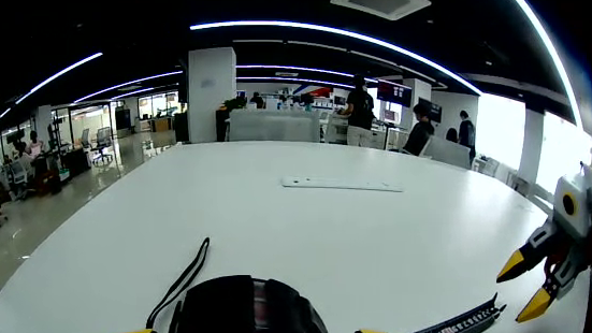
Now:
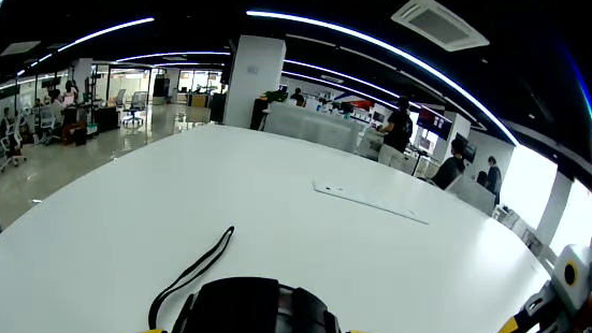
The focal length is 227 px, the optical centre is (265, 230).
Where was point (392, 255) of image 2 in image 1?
[371, 229]
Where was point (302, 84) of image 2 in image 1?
[258, 86]
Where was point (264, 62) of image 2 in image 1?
[217, 73]
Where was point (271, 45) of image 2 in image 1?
[220, 55]
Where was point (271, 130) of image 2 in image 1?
[236, 138]
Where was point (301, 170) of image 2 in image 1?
[269, 169]
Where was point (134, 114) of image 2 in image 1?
[102, 151]
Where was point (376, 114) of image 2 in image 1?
[337, 98]
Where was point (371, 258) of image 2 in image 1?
[349, 237]
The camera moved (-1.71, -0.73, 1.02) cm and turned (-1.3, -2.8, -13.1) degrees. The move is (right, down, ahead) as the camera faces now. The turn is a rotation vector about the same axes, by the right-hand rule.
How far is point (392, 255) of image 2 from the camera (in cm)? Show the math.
In image 1: (371, 229)
Lens distortion: too large to triangulate
Depth by eye ≈ 29.4 cm
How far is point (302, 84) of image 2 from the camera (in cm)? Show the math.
In image 1: (258, 86)
Lens distortion: too large to triangulate
Depth by eye ≈ 531.2 cm
